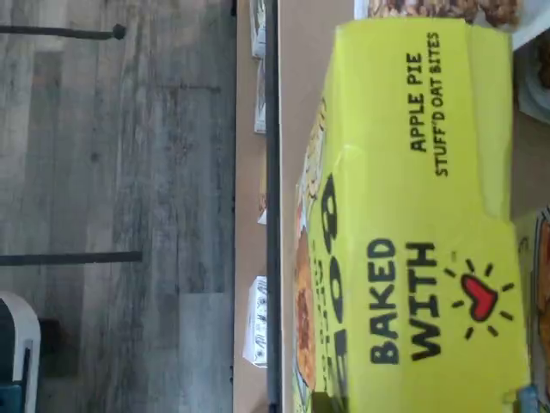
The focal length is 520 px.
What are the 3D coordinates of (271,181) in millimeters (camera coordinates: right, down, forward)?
(-6, -22, 320)

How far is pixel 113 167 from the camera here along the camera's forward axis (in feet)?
3.362

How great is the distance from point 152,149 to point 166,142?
1.21 inches

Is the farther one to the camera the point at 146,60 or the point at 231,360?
the point at 146,60

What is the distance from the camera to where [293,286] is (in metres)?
0.271

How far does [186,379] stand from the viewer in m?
0.948

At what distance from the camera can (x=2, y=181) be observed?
3.250 feet

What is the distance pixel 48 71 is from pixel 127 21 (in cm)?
19.6

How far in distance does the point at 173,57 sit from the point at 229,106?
15.9 cm

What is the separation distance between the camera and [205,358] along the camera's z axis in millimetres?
962

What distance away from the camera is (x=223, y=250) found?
1016 mm

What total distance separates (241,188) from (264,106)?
163 millimetres

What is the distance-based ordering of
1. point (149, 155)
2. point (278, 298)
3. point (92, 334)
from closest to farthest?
point (278, 298), point (92, 334), point (149, 155)

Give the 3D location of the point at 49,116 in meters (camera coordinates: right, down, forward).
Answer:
(-0.461, -0.196, 1.034)

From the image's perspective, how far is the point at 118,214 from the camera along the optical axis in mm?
1004

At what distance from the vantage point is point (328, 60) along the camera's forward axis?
1.034 ft

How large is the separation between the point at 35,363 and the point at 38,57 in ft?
2.174

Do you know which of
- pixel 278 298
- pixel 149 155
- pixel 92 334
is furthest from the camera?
pixel 149 155

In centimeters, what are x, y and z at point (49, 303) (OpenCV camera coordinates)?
(-42.4, 15.8, 94.9)

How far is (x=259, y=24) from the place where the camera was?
3.018 feet

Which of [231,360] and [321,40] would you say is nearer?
[321,40]

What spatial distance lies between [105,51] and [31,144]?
245 mm

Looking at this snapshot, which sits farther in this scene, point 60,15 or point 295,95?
point 60,15
